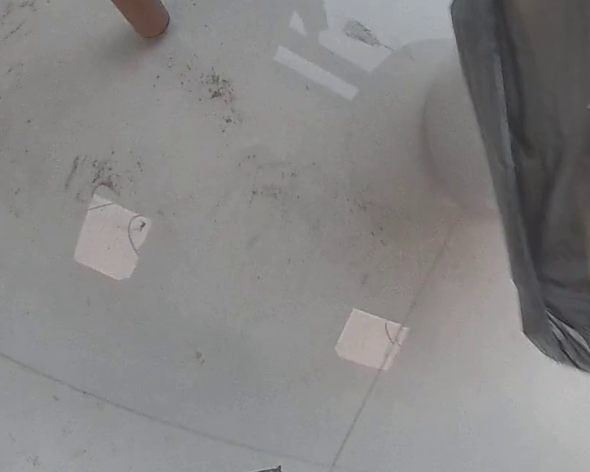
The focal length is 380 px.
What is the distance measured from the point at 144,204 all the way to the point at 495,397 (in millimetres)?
411

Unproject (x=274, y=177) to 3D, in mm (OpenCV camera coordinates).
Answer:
(-18, -49, 335)

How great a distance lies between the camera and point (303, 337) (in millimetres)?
356

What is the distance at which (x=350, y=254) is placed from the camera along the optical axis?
344 millimetres

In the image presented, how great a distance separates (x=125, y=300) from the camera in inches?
13.89

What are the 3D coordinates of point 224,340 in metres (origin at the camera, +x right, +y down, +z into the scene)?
(-0.067, 0.093, 0.357)

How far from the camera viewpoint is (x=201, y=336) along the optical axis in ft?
1.171

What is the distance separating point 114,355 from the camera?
0.361 meters

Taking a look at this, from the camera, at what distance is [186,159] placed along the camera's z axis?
334mm

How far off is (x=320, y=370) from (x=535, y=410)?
28.2 cm

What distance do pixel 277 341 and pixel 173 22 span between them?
28.8 centimetres

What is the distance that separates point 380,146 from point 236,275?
0.166 m

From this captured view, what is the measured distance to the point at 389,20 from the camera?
31.0cm

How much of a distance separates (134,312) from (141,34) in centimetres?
22.9

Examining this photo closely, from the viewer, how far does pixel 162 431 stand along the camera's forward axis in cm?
37.2

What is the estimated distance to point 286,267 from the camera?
1.136 feet

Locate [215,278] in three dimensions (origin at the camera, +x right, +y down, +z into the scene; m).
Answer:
(-0.070, 0.035, 0.348)

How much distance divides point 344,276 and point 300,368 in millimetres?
100
